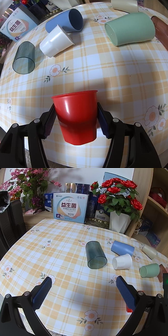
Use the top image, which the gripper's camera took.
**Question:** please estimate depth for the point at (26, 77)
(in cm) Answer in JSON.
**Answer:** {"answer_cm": 20.1}

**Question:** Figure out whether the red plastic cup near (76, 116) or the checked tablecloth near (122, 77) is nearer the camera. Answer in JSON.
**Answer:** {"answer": "red plastic cup"}

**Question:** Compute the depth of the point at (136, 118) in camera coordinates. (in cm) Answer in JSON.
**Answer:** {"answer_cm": 10.6}

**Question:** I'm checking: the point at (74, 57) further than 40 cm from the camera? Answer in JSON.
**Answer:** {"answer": false}

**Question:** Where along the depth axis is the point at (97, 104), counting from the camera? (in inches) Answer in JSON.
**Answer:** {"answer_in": 4.3}

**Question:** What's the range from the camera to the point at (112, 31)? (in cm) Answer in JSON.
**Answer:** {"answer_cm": 11.3}

